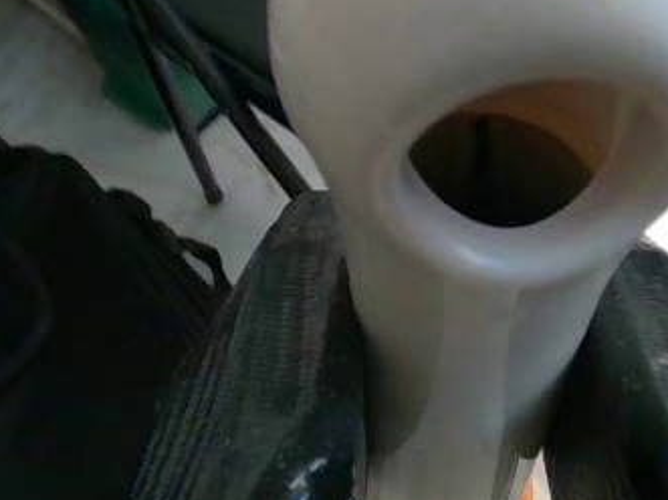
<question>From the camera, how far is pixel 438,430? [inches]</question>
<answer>3.0in</answer>
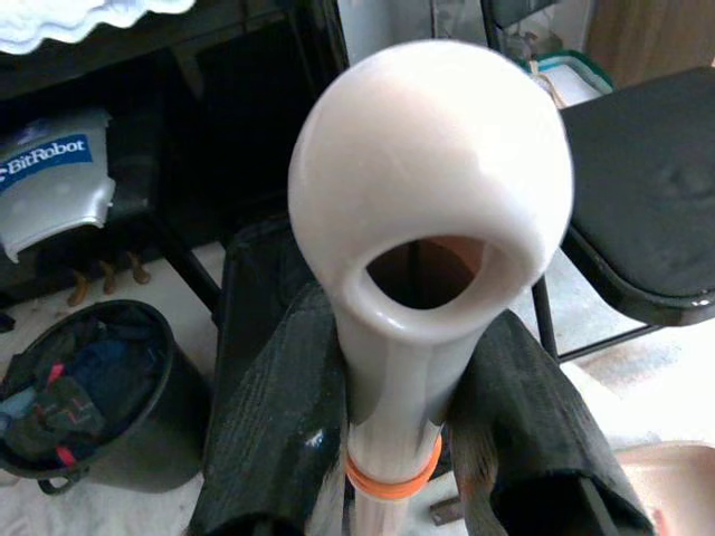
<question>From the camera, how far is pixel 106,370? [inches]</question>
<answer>27.5in</answer>
